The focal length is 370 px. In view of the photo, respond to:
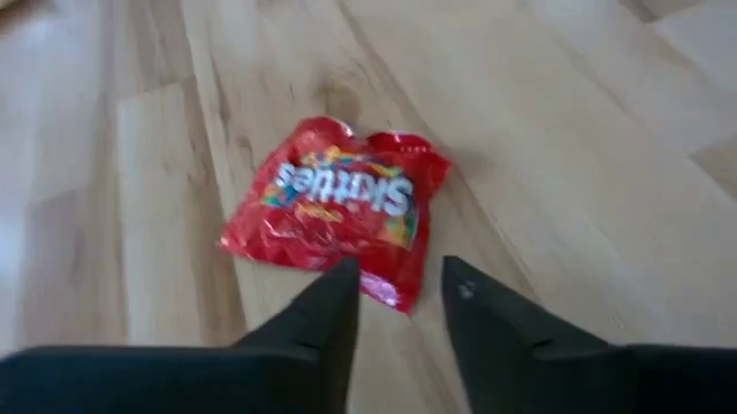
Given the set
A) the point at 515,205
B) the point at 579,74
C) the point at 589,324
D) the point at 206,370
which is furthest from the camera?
the point at 579,74

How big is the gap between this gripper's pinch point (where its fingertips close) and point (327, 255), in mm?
38

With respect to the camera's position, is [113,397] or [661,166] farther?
[661,166]

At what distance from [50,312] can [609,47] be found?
27.2cm

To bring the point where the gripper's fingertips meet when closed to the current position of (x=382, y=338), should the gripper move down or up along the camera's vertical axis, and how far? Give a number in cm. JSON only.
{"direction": "down", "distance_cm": 2.5}

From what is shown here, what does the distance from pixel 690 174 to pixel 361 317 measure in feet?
0.45

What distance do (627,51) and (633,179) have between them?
0.244ft

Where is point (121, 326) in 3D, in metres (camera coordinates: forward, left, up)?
(0.140, 0.094, -0.044)

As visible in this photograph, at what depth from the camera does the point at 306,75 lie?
19.3 centimetres

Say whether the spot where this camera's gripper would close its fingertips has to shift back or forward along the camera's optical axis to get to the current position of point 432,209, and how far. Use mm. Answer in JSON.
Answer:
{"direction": "forward", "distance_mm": 39}

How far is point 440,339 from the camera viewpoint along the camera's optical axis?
0.410ft

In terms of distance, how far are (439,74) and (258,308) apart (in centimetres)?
13.6

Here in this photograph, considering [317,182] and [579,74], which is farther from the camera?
[579,74]

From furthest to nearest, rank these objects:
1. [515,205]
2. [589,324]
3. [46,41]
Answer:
[46,41] > [515,205] > [589,324]

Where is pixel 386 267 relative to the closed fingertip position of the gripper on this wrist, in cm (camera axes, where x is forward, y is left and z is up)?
(2.2, 0.5, -0.1)

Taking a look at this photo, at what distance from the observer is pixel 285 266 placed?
14.1 centimetres

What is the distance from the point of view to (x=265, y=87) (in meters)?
0.19

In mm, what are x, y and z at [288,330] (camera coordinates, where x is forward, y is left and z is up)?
(63, 14, -20)

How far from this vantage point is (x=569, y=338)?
2.41 inches

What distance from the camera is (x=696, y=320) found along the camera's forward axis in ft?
0.39

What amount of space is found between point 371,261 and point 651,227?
0.338 feet

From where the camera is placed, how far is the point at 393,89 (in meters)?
0.18

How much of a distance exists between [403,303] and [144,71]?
196 mm

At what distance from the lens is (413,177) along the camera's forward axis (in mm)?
144

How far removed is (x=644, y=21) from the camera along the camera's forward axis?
0.18 metres

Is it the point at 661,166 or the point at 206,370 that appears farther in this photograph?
the point at 661,166

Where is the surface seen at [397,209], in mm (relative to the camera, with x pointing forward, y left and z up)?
(136, -10, 0)
